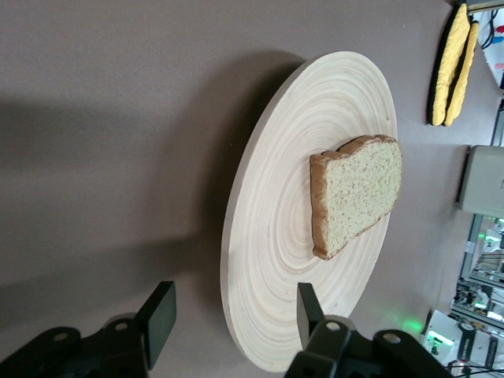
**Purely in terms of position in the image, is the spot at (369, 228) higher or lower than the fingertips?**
higher

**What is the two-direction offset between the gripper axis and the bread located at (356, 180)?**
11.9 cm to the right and 6.0 cm up

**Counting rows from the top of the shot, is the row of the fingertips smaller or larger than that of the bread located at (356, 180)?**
larger

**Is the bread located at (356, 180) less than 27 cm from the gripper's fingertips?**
yes

